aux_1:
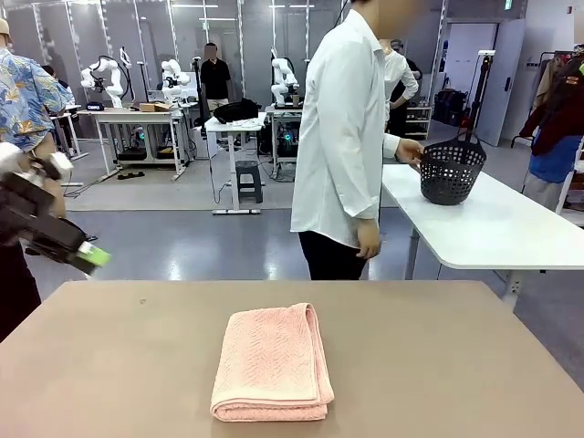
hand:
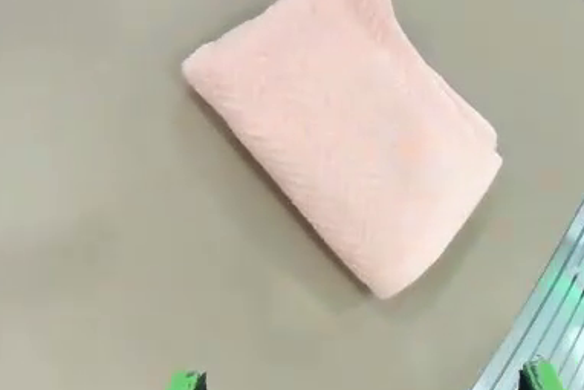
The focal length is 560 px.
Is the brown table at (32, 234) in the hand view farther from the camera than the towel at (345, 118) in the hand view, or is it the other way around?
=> towel
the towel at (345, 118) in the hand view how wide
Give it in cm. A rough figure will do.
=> 24
